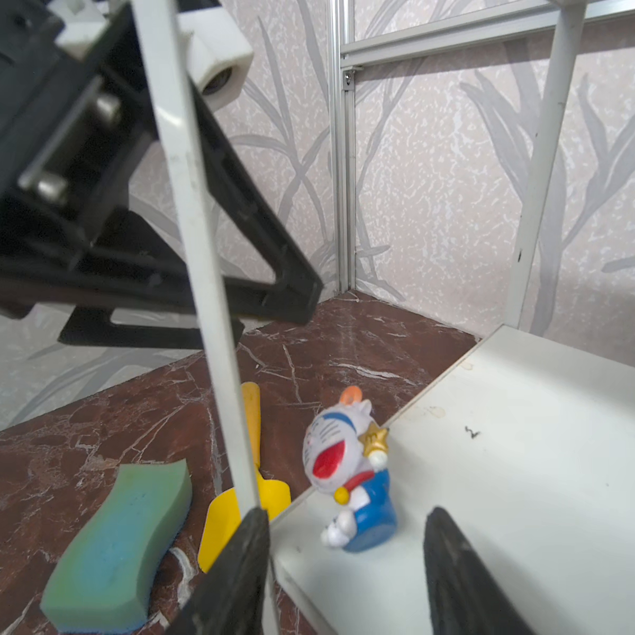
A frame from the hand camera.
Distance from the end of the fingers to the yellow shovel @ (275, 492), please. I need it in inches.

9.8

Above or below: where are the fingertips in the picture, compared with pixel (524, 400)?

below

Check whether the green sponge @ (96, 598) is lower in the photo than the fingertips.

yes

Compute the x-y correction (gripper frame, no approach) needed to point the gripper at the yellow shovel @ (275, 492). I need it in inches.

left by 2.2, down by 7.2

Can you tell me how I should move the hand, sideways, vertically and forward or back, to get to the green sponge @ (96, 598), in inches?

left by 6.1, down by 6.5, forward by 2.7

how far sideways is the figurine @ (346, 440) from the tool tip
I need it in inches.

right by 0.1

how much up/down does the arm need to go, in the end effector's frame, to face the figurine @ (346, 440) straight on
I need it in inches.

up by 0.1

